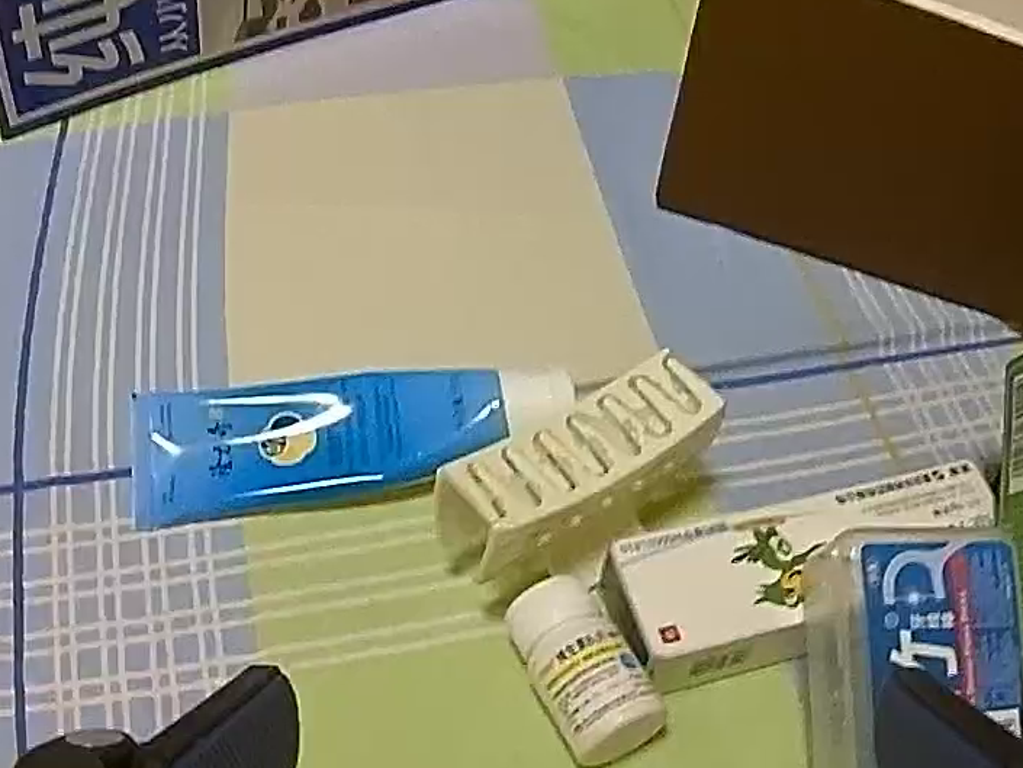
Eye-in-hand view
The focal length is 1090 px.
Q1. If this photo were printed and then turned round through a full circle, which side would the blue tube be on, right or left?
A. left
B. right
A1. A

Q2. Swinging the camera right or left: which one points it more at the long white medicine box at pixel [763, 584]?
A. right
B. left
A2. A

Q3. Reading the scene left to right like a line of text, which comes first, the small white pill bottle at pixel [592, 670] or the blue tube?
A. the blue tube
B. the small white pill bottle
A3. A

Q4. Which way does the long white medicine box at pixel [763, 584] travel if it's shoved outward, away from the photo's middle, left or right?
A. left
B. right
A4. B

